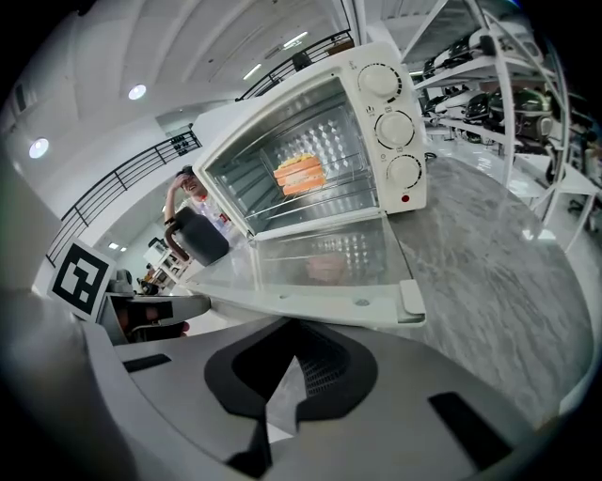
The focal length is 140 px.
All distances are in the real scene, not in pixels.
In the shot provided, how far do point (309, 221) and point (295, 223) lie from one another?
0.205ft

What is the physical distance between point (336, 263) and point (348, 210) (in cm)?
12.8

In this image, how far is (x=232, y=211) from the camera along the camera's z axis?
337mm

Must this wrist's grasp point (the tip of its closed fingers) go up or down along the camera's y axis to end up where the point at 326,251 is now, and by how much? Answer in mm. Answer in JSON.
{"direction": "up", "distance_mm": 35}

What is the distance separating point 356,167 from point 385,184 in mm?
252

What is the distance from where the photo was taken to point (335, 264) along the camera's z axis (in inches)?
8.90

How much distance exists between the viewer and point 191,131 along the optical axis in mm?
3317

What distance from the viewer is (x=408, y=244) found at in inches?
7.19

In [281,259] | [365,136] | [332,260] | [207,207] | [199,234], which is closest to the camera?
[365,136]

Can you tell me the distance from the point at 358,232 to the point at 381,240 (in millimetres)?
47

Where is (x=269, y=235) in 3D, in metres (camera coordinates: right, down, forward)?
(-0.075, -0.016, 0.353)

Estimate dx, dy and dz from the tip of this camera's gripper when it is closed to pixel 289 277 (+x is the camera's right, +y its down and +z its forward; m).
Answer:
(-0.011, 0.013, 0.147)

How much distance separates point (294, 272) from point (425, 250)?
21.5cm

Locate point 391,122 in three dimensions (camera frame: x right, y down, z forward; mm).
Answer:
(116, -149, 126)

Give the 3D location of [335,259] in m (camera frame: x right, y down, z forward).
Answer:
(0.061, 0.030, 0.233)

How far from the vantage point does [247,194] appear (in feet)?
1.235

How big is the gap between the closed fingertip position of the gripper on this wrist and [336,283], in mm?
111

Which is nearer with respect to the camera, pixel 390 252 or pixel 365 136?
pixel 365 136

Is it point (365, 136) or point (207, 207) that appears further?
point (207, 207)

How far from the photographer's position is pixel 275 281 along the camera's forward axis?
0.861 feet

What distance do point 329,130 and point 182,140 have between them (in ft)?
18.380

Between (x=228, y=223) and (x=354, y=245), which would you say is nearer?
(x=354, y=245)

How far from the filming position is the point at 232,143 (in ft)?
0.708

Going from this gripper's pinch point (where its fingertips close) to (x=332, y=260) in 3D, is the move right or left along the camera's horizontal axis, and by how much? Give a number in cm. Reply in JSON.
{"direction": "right", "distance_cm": 6.4}

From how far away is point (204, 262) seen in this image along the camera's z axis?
444 millimetres

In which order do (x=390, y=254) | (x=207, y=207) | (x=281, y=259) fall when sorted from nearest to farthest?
(x=390, y=254) → (x=281, y=259) → (x=207, y=207)

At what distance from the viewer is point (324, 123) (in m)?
0.330
